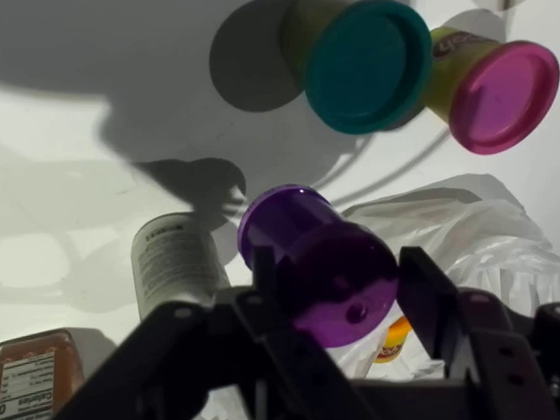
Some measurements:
**Can you tell how far the surface at (479, 66) is from the camera, in cm?**
about 20.5 centimetres

**what depth is the surface at (555, 171) at
Measure in cm.**
about 34.7 centimetres

**Does the gap between the lens and the surface at (559, 246) exceed 30 centimetres? Reply YES or NO.**
YES

